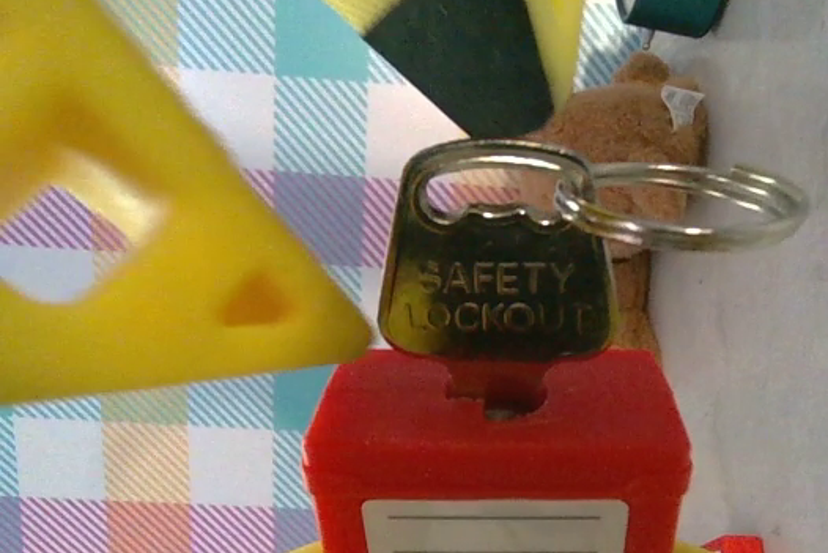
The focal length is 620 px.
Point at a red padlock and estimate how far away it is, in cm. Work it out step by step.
Pixel: (498, 550)
Opposite edges: (321, 533), (674, 533)
Apparent size = 674 - 321 = 353 px
Physical size ≈ 3.6 cm
Distance from the camera = focal length * physical size / apparent size = 620 * 3.6 / 353 = 6.3 cm
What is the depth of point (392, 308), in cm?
6.5
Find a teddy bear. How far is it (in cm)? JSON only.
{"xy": [646, 117], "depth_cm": 37.5}
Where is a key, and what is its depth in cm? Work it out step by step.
Pixel: (495, 290)
Opposite edges: (388, 258), (615, 297)
Apparent size = sqrt((615 - 388)^2 + (297 - 258)^2) = 230 px
Physical size ≈ 2.3 cm
Distance from the camera = focal length * physical size / apparent size = 620 * 2.3 / 230 = 6.2 cm
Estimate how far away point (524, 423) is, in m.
0.061
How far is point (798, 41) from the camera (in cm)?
29.4
